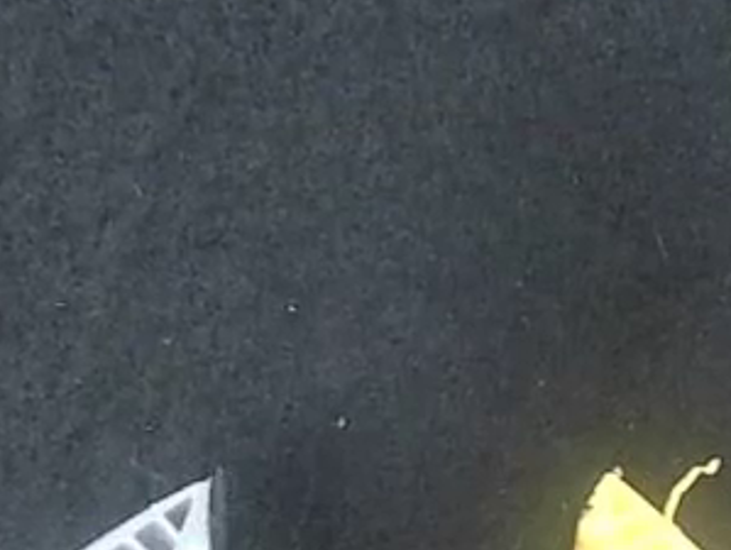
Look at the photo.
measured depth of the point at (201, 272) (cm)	16.2
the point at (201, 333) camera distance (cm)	16.0
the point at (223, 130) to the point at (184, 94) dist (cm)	0.8
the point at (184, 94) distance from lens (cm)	16.8
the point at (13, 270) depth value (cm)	15.4
